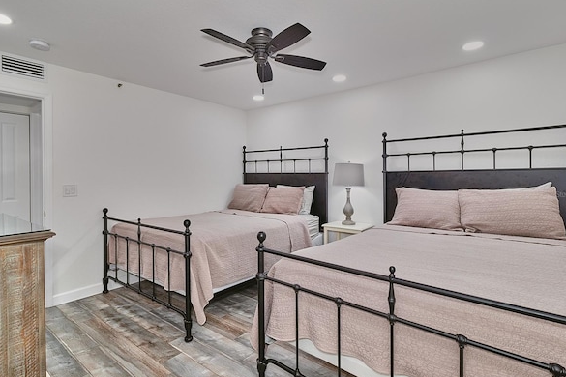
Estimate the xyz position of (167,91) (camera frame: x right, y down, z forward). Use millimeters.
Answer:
(-1557, -1312, 4093)

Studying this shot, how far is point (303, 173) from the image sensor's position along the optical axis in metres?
4.58

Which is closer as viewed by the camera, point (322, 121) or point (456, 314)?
point (456, 314)

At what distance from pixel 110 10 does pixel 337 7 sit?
159cm

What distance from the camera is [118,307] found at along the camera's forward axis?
3.00 m

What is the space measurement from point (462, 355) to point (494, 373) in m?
0.12

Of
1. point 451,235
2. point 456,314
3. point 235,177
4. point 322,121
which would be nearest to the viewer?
point 456,314

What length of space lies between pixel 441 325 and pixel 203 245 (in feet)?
6.36

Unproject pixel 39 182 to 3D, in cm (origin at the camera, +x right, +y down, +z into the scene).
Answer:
(-293, -7, 360)

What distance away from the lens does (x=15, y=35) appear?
2486mm

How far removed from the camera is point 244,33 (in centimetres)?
250

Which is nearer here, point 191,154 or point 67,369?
point 67,369

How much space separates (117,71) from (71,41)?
2.34 ft

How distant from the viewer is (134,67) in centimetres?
320

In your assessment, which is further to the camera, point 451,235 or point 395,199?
point 395,199

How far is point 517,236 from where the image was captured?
2.42m

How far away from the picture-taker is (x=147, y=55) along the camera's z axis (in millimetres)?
2910

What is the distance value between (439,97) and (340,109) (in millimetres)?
1249

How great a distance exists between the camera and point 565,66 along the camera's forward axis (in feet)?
9.07

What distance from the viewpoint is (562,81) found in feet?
9.10

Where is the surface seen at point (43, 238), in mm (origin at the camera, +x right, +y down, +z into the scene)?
(-1187, 247, 1478)

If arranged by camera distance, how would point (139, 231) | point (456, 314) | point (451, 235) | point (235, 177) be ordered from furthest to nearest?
1. point (235, 177)
2. point (139, 231)
3. point (451, 235)
4. point (456, 314)

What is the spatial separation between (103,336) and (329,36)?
10.2 ft
